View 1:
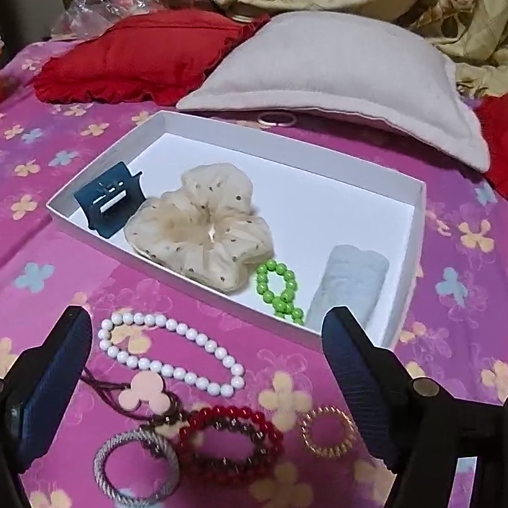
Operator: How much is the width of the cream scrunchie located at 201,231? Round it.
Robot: Around 4 inches
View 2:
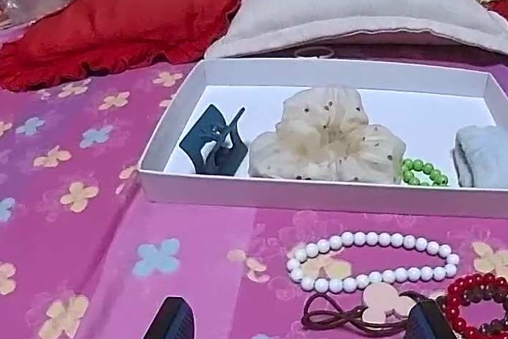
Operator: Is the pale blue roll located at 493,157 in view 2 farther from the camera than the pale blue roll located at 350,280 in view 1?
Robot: Yes
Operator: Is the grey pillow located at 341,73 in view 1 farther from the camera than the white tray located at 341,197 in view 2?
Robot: Yes
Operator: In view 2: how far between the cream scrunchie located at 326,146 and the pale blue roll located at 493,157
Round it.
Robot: Around 5 inches
